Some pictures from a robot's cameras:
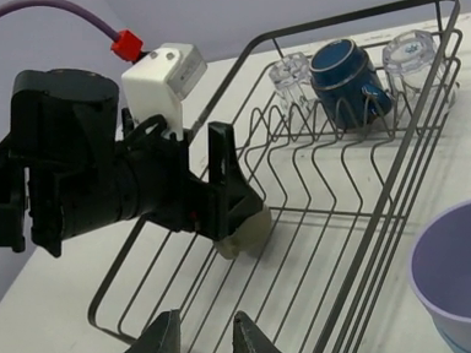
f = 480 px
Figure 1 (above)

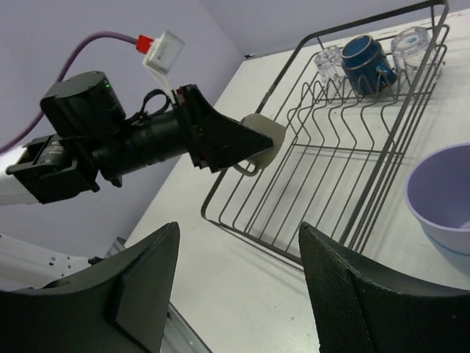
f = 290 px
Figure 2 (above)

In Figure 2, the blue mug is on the right.
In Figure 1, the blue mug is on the right.
